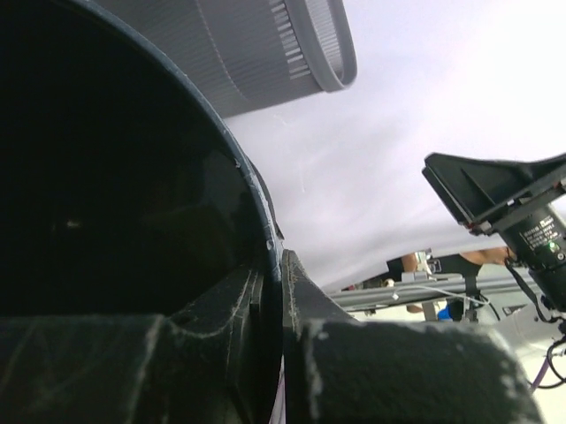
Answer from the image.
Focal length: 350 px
- In this picture, how far from the camera is the surface at (17, 233)?
- About 18.5 centimetres
- Compare the depth of the surface at (485, 391) and the surface at (388, 177). Which is farther?
- The surface at (388, 177)
- How far does the camera sit from the surface at (519, 73)?
- About 62.4 centimetres
- I'm trying to figure out if the surface at (374, 192) or the surface at (57, 124) is closer to the camera. Which?
- The surface at (57, 124)
- If you measured straight from the surface at (74, 252) to the surface at (17, 233) with a ruler, what would you get?
- About 2.9 centimetres
- In the actual world, the surface at (374, 192) is how far from the surface at (388, 177)?
- About 4.4 centimetres
- Not the pixel distance, the real one: how far is the surface at (485, 391) from the surface at (519, 73)?
- About 77.1 centimetres
